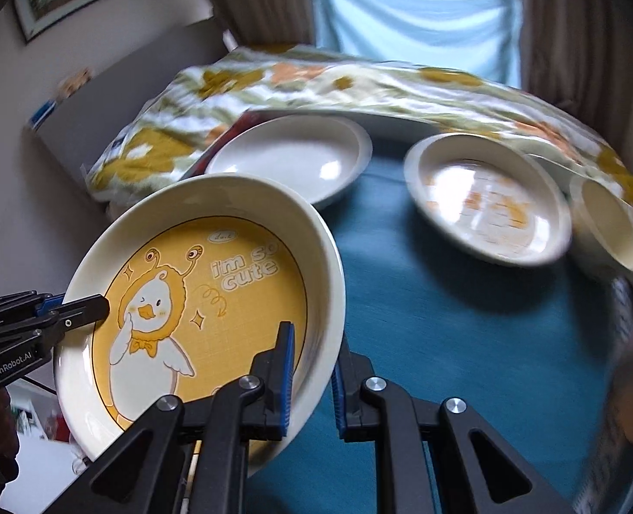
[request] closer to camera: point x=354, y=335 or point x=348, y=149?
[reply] point x=354, y=335
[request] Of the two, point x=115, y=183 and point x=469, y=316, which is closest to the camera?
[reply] point x=469, y=316
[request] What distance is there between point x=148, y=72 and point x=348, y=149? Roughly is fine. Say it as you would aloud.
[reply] one hundred seven centimetres
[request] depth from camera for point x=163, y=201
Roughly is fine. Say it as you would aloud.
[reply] seventeen centimetres
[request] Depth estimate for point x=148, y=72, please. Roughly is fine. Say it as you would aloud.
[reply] seventy-three centimetres
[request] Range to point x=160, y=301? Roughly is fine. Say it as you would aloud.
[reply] fourteen centimetres
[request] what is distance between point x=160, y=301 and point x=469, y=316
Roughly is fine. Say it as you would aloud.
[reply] twenty-two centimetres
